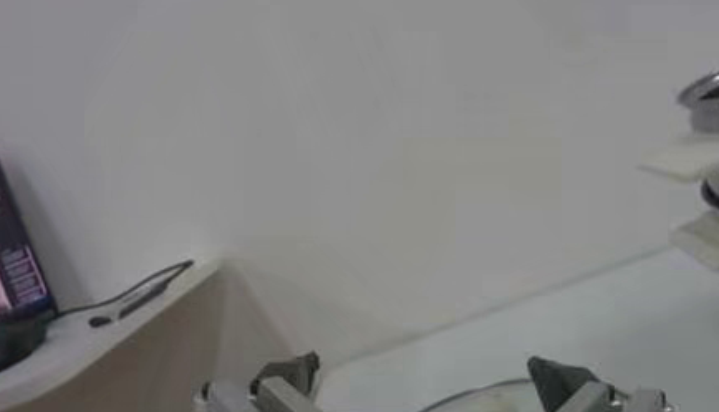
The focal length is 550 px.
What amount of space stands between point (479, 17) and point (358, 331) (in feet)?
1.43

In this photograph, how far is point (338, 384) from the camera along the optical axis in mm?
690

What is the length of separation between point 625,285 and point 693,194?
0.500 ft

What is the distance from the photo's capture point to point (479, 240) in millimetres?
697

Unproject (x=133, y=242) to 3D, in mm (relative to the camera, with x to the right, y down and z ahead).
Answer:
(-312, 52, 782)

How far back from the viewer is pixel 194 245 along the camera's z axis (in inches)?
30.15

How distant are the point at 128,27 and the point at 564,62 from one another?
550 mm

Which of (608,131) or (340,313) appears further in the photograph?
(340,313)

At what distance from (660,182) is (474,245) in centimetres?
24.3

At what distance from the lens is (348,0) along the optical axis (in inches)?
26.66

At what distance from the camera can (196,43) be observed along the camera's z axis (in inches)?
28.33

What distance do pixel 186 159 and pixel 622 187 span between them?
1.854 feet

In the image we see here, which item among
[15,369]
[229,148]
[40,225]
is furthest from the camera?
[40,225]

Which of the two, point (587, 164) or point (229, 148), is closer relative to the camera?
point (587, 164)

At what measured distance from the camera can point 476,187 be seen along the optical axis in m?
0.69

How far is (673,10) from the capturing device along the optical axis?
61.7cm

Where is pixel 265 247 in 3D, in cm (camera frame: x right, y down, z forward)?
(-12.5, 5.7, 74.9)

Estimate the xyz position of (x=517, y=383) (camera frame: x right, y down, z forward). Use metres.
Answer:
(0.155, 0.173, 0.515)

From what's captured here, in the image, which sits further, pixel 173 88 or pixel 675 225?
pixel 173 88

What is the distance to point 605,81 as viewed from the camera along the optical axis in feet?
2.11

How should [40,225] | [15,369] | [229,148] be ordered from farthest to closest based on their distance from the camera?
1. [40,225]
2. [229,148]
3. [15,369]

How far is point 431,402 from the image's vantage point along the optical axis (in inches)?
21.75

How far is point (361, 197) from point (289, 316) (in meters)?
0.20
